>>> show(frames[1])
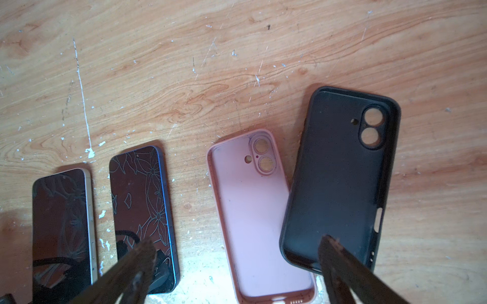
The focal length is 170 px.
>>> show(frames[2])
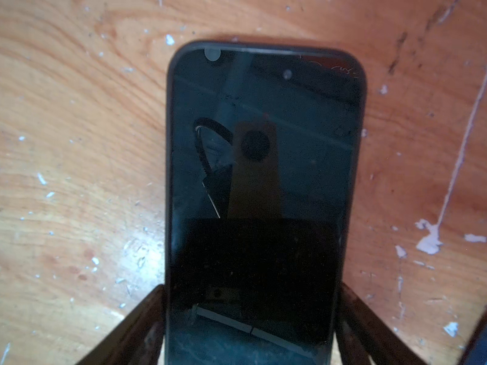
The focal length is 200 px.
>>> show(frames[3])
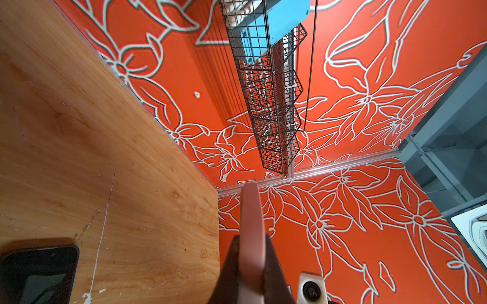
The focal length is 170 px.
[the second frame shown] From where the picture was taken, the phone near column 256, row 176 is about three inches away.
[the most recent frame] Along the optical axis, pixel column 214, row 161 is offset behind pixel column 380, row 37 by twelve inches.
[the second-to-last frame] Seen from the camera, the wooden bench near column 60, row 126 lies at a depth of four inches.
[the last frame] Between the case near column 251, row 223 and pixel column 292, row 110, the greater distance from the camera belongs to pixel column 292, row 110.
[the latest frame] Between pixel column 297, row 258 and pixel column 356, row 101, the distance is twenty-four inches.
